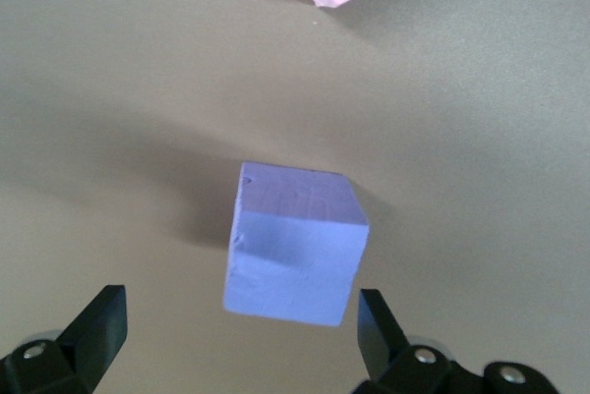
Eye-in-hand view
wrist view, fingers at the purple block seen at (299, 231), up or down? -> That's a move up.
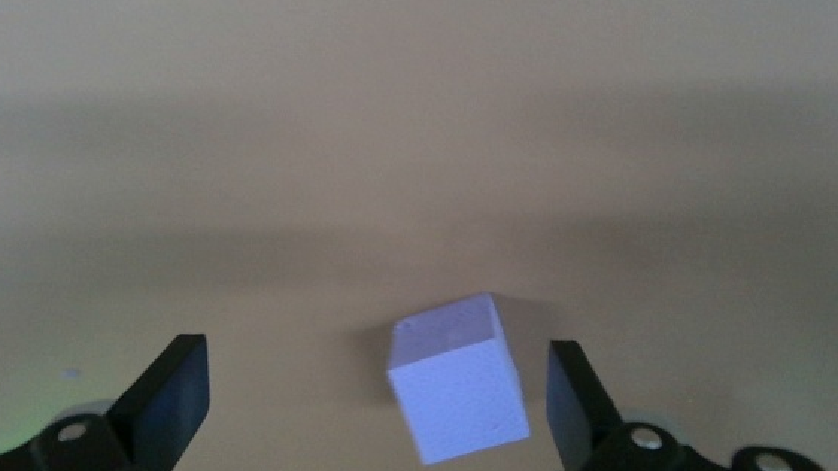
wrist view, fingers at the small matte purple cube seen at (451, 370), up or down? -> That's a move down.
